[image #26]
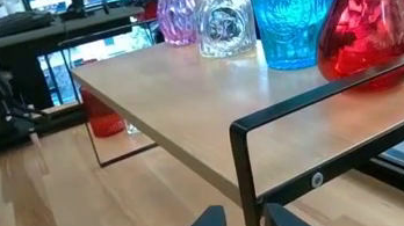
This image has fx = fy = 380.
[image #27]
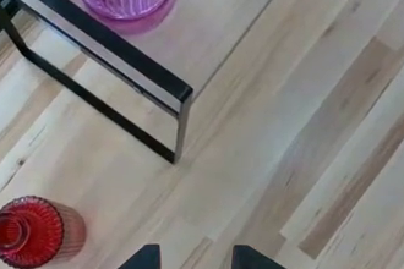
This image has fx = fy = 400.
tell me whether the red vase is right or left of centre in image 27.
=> Left
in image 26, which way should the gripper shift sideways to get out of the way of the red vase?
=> Left
